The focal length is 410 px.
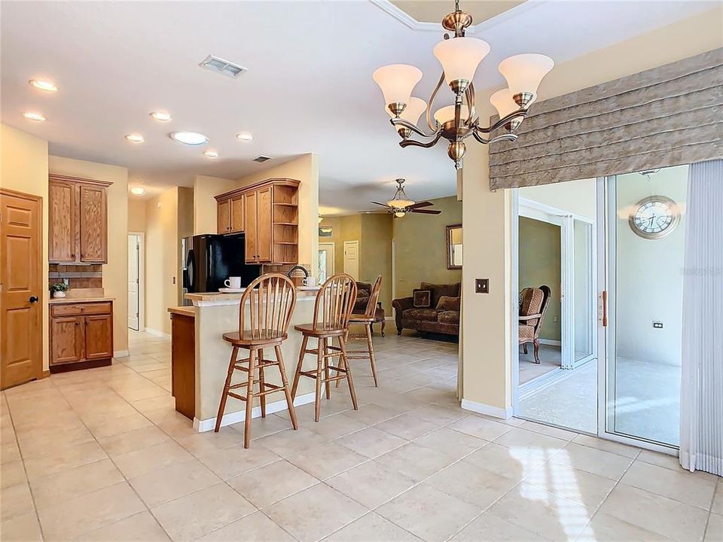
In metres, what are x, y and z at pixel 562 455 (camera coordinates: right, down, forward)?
(1.29, 1.19, 2.61)

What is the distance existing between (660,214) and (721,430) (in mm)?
1350

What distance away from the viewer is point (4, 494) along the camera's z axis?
2150 mm

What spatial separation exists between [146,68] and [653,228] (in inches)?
147

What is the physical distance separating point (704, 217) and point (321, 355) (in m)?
2.76

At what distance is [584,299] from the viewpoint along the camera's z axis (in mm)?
4699

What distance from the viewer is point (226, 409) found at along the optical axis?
3188 millimetres

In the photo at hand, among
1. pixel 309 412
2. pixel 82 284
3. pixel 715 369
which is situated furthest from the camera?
pixel 82 284

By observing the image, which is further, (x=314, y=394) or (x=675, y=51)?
(x=314, y=394)

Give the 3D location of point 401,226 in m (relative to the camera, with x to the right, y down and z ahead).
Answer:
(0.95, -1.04, 9.59)

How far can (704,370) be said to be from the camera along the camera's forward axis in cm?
240

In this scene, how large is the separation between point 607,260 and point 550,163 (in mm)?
794

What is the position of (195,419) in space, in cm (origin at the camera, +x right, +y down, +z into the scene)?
(-126, 113, 307)

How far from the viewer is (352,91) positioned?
11.1 feet

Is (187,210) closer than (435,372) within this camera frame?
No

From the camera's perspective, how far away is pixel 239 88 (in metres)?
3.31

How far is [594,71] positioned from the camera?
9.22 feet

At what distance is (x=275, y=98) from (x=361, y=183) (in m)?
3.64

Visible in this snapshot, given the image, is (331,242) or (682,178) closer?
(682,178)

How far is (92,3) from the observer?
226cm

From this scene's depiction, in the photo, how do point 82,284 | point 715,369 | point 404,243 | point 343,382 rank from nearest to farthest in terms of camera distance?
point 715,369 < point 343,382 < point 82,284 < point 404,243

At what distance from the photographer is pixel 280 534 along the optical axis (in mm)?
1823

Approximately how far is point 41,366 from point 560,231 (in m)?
6.16
